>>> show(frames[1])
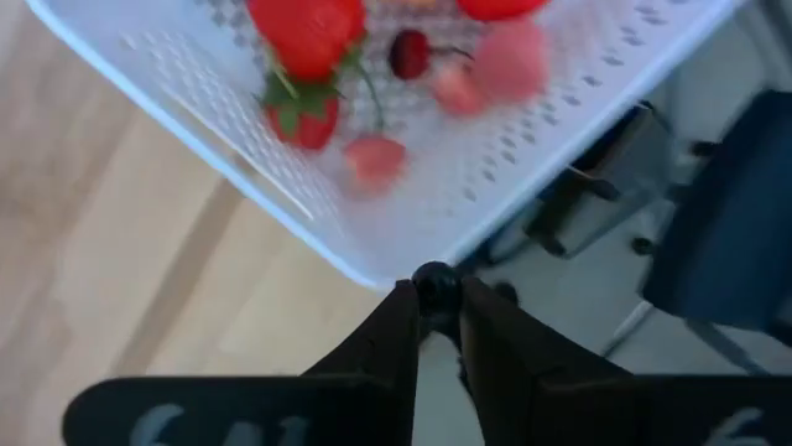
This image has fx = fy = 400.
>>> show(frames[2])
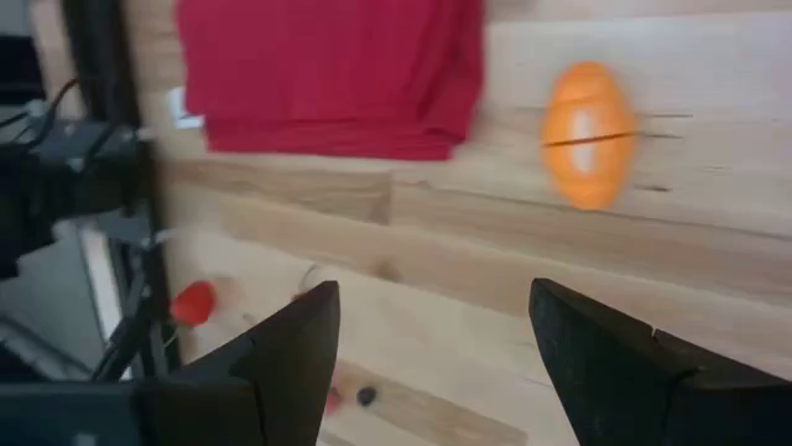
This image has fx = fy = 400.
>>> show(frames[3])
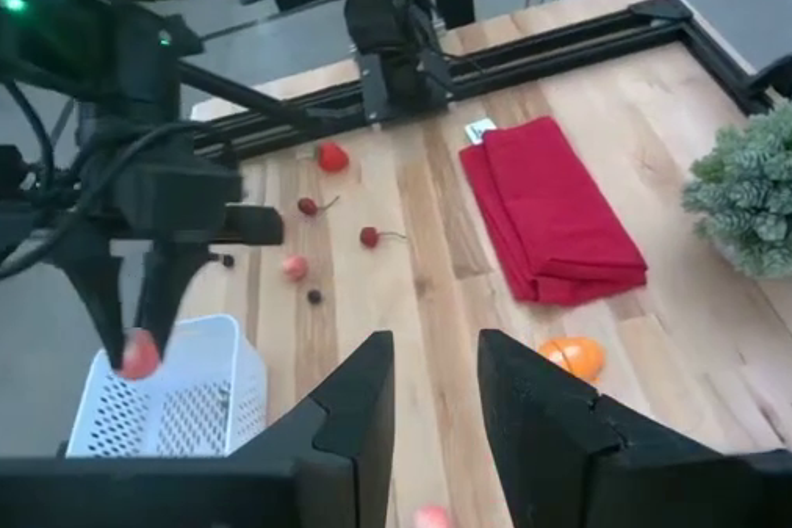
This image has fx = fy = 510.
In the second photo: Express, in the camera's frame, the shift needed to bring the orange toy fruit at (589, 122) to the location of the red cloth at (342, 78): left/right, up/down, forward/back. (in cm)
12.8 cm left, 5.0 cm up and 8.2 cm forward
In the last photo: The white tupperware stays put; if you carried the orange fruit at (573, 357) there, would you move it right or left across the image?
left
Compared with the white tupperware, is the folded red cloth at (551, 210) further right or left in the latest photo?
right
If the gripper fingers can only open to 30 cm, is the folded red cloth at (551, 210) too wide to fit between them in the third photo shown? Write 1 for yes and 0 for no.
0
